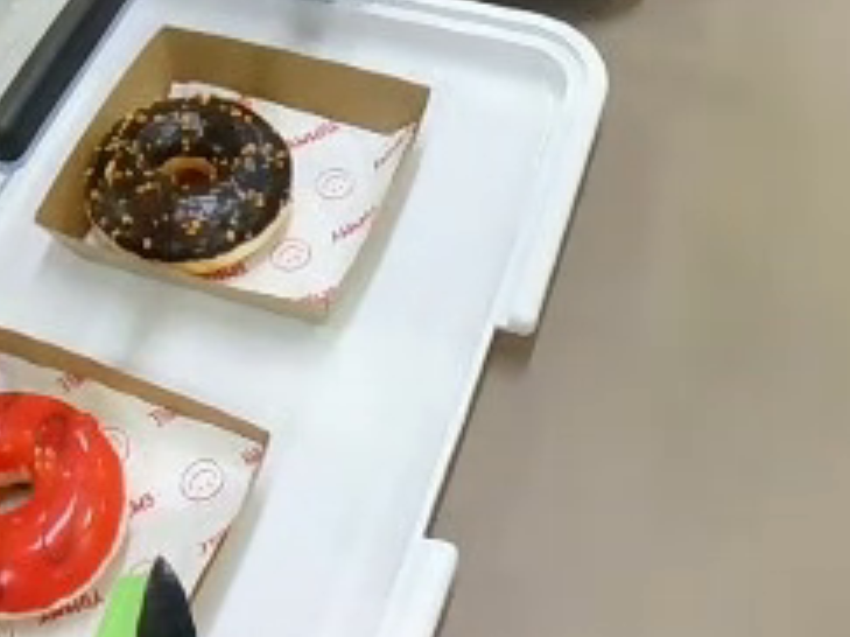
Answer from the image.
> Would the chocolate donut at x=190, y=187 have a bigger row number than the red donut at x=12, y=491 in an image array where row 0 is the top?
no
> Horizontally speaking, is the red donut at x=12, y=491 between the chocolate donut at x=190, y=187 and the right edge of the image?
no
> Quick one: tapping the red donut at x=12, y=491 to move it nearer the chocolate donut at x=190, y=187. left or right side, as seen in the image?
left
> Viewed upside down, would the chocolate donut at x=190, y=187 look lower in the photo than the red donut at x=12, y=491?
yes
